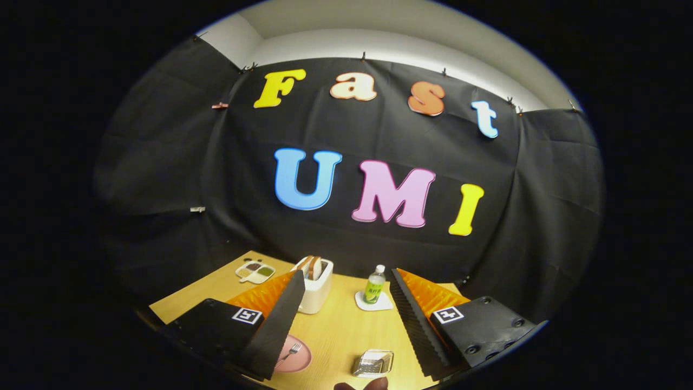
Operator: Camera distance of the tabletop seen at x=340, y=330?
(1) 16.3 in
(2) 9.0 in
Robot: 1
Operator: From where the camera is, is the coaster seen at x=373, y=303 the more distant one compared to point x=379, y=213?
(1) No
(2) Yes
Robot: 1
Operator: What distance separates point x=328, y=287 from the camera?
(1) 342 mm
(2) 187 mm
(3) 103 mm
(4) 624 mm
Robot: 4
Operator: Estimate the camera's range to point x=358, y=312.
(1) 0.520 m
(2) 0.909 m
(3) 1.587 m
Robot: 1
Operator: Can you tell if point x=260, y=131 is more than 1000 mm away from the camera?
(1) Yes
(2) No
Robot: 2
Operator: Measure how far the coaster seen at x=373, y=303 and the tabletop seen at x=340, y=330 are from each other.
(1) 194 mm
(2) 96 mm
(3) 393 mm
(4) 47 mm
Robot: 1
